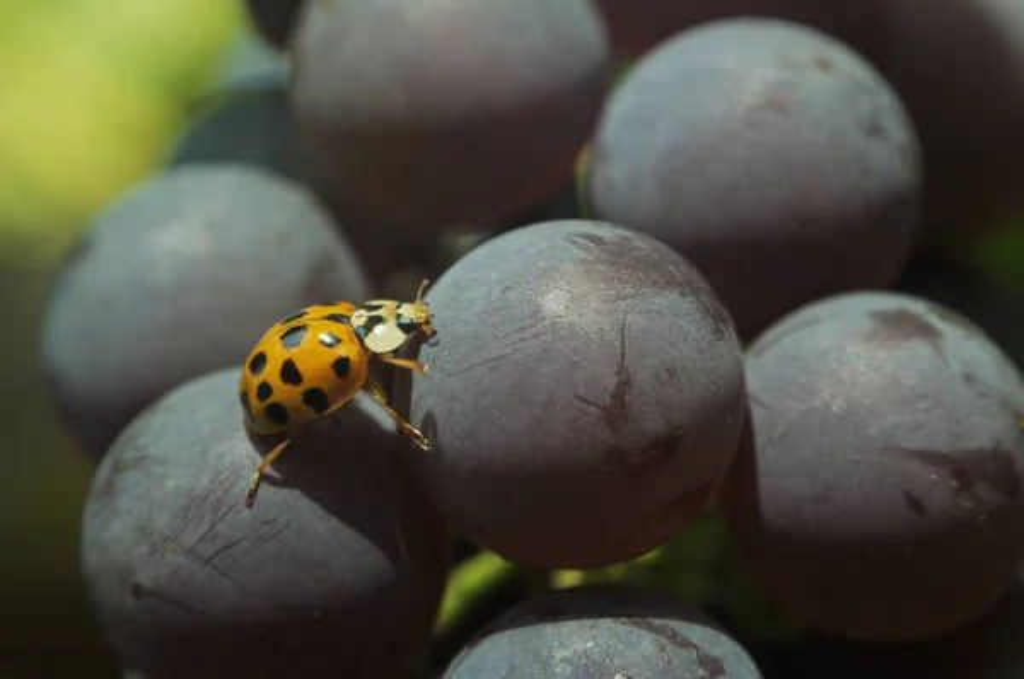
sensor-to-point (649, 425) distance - 5.7 cm
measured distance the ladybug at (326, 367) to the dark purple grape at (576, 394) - 1.0 cm
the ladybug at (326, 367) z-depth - 6.0 cm
